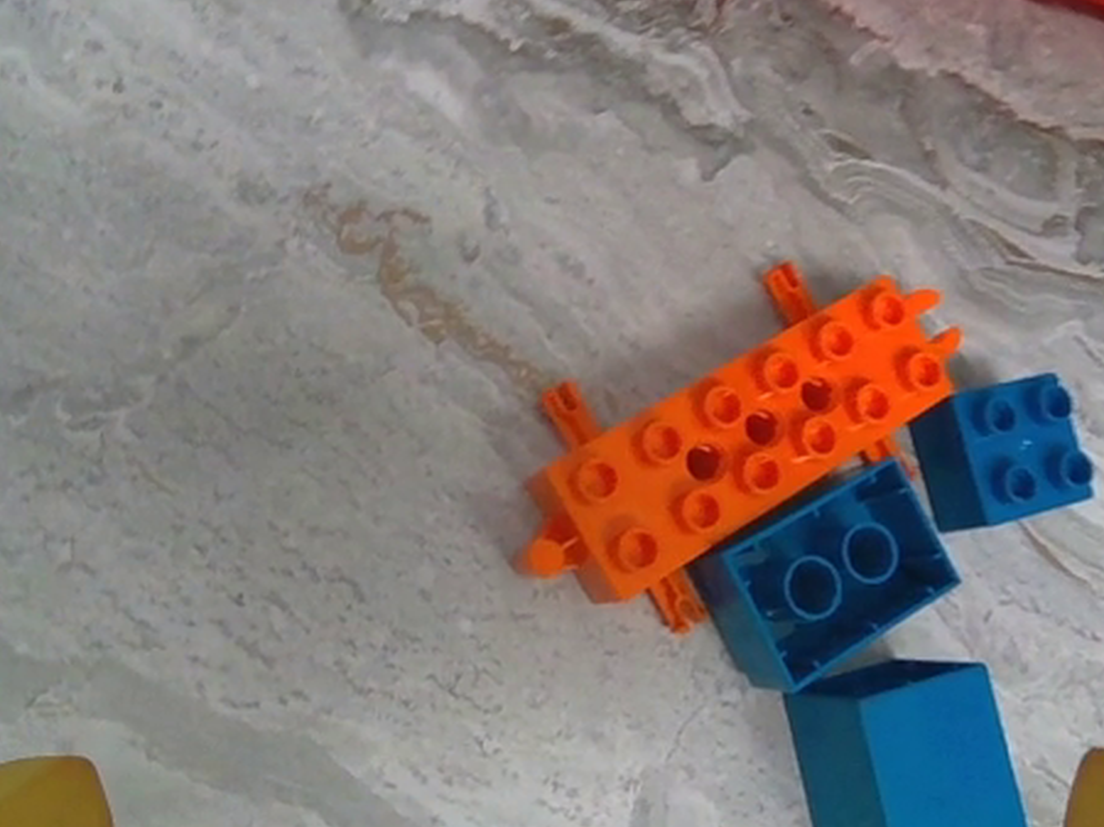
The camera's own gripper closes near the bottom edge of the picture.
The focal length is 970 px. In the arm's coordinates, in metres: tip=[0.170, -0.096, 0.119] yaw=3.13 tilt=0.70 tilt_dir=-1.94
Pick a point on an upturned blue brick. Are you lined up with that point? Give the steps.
Upturned blue brick: pixel (840, 577)
Where the gripper would land if lowered straight down: (431, 726)
Gap right in the picture: about 0.084 m
Gap up in the picture: about 0.031 m
Picture right, in the arm's axes = (cos(yaw), sin(yaw)) = (cos(3.13), sin(3.13)) = (-1.000, 0.012)
Picture up, in the arm's axes = (-sin(yaw), cos(yaw)) = (-0.012, -1.000)
Move = gap right * picture right + gap up * picture up = 0.084 * (-1.000, 0.012) + 0.031 * (-0.012, -1.000) = (-0.084, -0.030) m
Target = tip + move = (0.170, -0.096) + (-0.084, -0.030) = (0.086, -0.126) m
Length of the move = sqrt((-0.084)^2 + (-0.030)^2) = 0.089 m
Lined up (within 0.02 m)? 0.089 >= 0.02, so no
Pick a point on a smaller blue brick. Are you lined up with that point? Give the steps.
Smaller blue brick: pixel (1009, 447)
Where the gripper would land if lowered straight down: (431, 726)
Gap right in the picture: about 0.129 m
Gap up in the picture: about 0.062 m
Picture right, in the arm's axes = (cos(yaw), sin(yaw)) = (cos(3.13), sin(3.13)) = (-1.000, 0.012)
Picture up, in the arm's axes = (-sin(yaw), cos(yaw)) = (-0.012, -1.000)
Move = gap right * picture right + gap up * picture up = 0.129 * (-1.000, 0.012) + 0.062 * (-0.012, -1.000) = (-0.130, -0.060) m
Target = tip + move = (0.170, -0.096) + (-0.130, -0.060) = (0.040, -0.156) m
Length of the move = sqrt((-0.130)^2 + (-0.060)^2) = 0.143 m
Lined up (within 0.02 m)? 0.143 >= 0.02, so no
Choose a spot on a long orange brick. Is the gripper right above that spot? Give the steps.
Long orange brick: pixel (739, 433)
Where the gripper would land if lowered straight down: (431, 726)
Gap right in the picture: about 0.061 m
Gap up in the picture: about 0.061 m
Picture right, in the arm's axes = (cos(yaw), sin(yaw)) = (cos(3.13), sin(3.13)) = (-1.000, 0.012)
Picture up, in the arm's axes = (-sin(yaw), cos(yaw)) = (-0.012, -1.000)
Move = gap right * picture right + gap up * picture up = 0.061 * (-1.000, 0.012) + 0.061 * (-0.012, -1.000) = (-0.062, -0.060) m
Target = tip + move = (0.170, -0.096) + (-0.062, -0.060) = (0.108, -0.156) m
Length of the move = sqrt((-0.062)^2 + (-0.060)^2) = 0.086 m
Lined up (within 0.02 m)? 0.086 >= 0.02, so no
